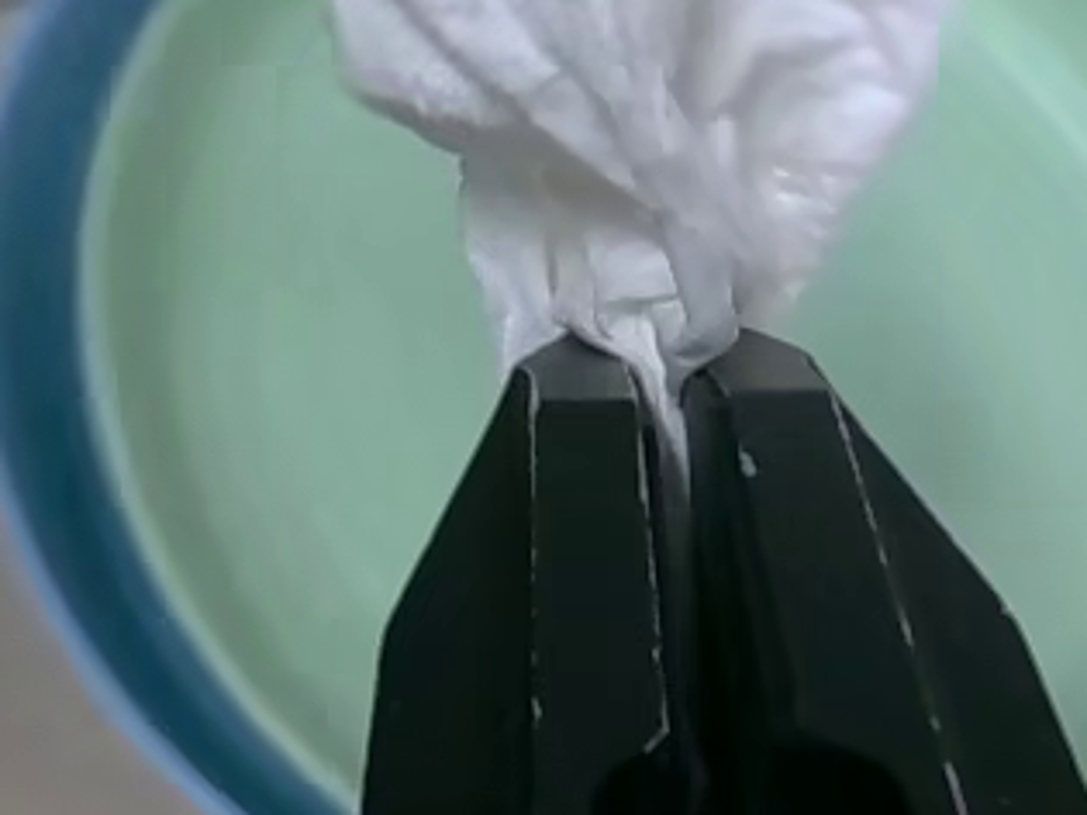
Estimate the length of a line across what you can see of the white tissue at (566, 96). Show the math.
Actual size ≈ 4.3 cm
Endpoints: (342, 60), (887, 148)
Size in the image = √((887 − 342)² + (148 − 60)²) = 552 px
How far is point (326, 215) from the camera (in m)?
0.210
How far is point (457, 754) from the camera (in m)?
0.062
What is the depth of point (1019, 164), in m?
0.243
